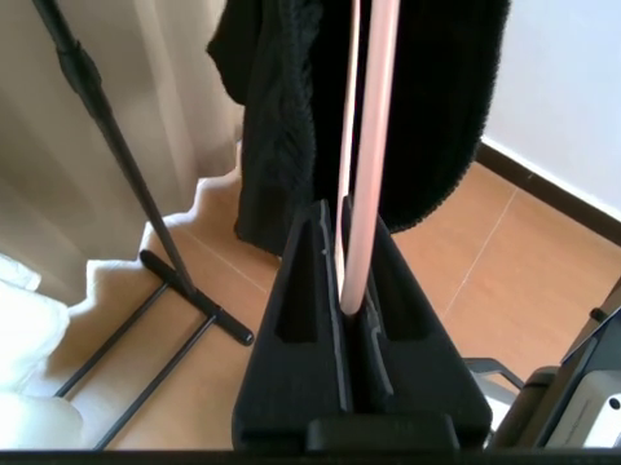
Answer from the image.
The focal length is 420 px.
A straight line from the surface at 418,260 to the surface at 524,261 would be 34.5 centimetres long.
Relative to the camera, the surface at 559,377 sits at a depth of 35.1 centimetres.
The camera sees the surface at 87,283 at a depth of 118.1 centimetres.
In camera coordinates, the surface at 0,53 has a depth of 56.2 centimetres.
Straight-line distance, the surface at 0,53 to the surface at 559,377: 75.3 centimetres.
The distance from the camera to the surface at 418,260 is 131.2 centimetres.
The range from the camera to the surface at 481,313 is 125.3 centimetres.
